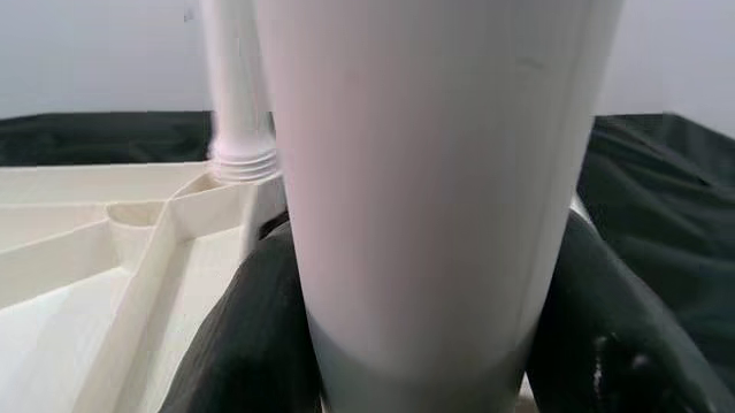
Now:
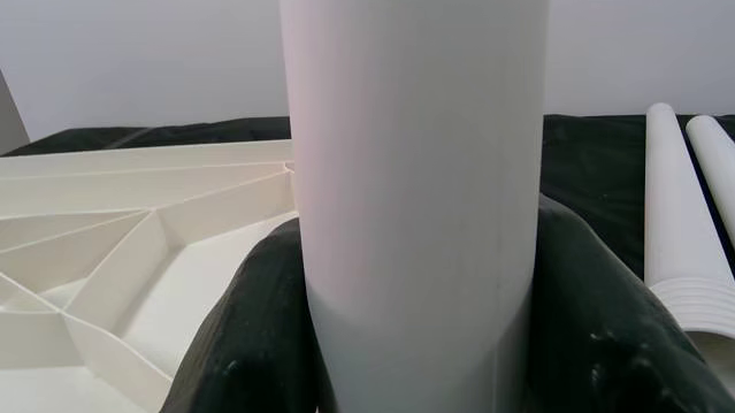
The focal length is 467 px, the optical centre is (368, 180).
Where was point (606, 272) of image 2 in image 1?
on the gripper
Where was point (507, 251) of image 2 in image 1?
moved
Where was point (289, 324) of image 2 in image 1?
on the gripper
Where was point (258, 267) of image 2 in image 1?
on the gripper
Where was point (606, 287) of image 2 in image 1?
on the gripper
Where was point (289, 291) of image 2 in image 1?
on the gripper
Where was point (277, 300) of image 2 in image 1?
on the gripper
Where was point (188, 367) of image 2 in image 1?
on the gripper
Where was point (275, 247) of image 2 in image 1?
on the gripper
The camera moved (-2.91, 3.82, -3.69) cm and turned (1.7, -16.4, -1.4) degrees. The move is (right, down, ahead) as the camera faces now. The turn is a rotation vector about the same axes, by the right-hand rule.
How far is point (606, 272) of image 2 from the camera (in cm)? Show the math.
Match in image 1: it moves with the camera, so can't triangulate
Estimated depth ≈ 6.2 cm
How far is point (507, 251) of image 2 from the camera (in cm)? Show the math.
Match in image 1: it moved, so can't triangulate
Estimated depth ≈ 6.1 cm
